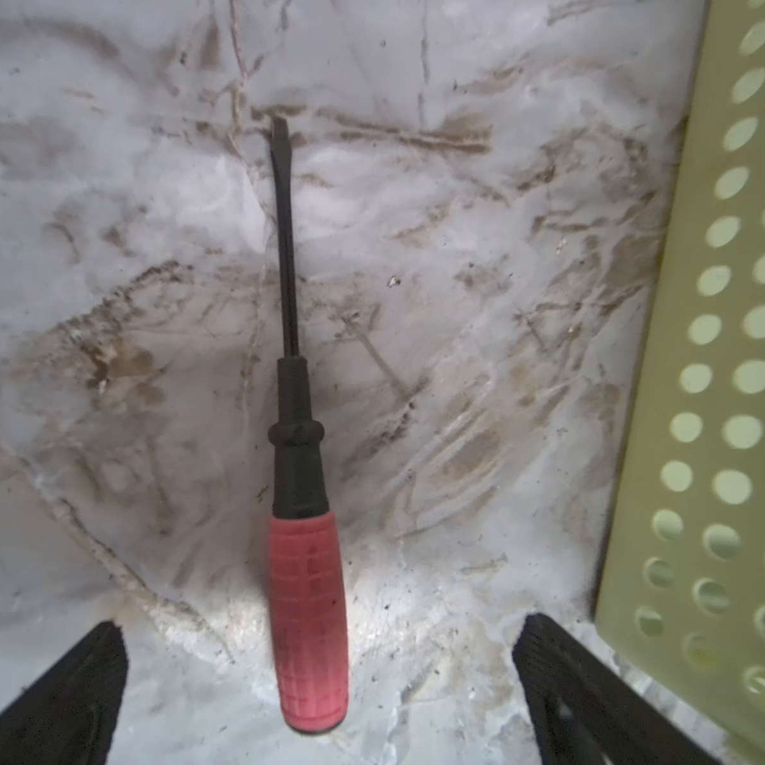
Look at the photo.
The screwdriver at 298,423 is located 5 cm from the end effector's fingertips.
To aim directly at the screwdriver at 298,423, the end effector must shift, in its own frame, up.
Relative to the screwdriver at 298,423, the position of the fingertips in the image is lower.
